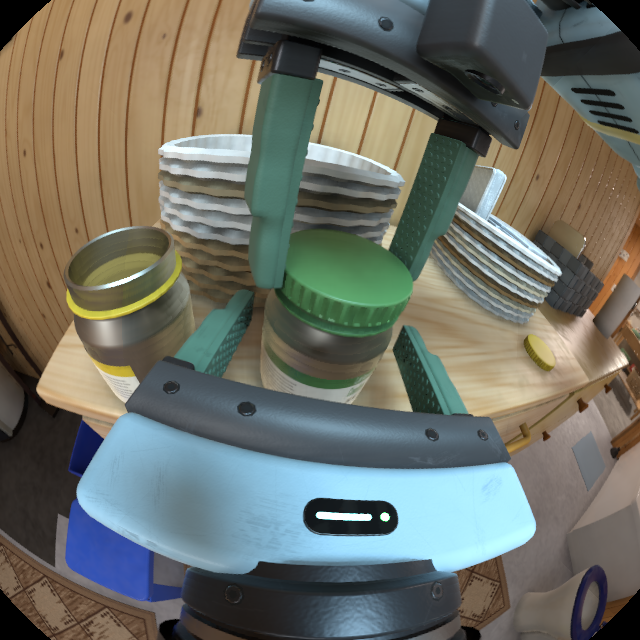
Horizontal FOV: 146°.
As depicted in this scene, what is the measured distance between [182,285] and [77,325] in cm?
5.8

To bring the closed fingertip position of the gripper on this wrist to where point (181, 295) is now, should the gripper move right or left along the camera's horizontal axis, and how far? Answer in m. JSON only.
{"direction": "left", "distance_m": 0.070}

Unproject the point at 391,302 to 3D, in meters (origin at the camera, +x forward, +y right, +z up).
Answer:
(0.091, 0.027, 0.007)

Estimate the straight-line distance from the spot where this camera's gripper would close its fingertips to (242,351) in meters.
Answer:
0.067

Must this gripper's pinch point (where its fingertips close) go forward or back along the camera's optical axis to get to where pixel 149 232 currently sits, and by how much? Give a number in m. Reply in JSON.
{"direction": "back", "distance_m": 0.046}

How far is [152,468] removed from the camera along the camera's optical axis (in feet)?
0.116

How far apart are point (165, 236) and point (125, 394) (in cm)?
8.6

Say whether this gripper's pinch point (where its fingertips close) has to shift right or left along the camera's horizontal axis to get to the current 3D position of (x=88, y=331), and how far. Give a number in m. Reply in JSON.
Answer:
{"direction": "left", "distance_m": 0.104}

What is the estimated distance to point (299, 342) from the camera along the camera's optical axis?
104mm

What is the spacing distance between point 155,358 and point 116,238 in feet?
0.231

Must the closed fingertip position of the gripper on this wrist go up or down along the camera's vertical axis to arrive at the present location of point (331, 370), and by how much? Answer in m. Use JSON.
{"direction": "down", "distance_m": 0.021}

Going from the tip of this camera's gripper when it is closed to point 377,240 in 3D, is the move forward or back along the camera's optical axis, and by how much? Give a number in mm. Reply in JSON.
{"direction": "forward", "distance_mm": 61}

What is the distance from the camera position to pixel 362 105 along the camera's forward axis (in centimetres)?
31.7

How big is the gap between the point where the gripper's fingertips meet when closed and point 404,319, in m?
0.124

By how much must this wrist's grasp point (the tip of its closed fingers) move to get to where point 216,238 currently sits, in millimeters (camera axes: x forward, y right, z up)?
(12, -79, 60)

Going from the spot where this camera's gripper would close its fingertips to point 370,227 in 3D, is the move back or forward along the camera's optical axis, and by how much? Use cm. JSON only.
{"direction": "forward", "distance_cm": 4.3}

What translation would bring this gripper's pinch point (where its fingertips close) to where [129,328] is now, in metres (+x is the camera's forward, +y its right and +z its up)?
(-0.070, -0.083, -0.002)

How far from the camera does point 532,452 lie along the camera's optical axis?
1083 mm

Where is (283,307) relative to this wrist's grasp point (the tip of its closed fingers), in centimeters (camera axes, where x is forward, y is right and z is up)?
(-4.5, -2.0, 0.7)

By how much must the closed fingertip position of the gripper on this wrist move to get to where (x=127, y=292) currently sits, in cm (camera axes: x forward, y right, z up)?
(-7.6, -7.8, 1.2)
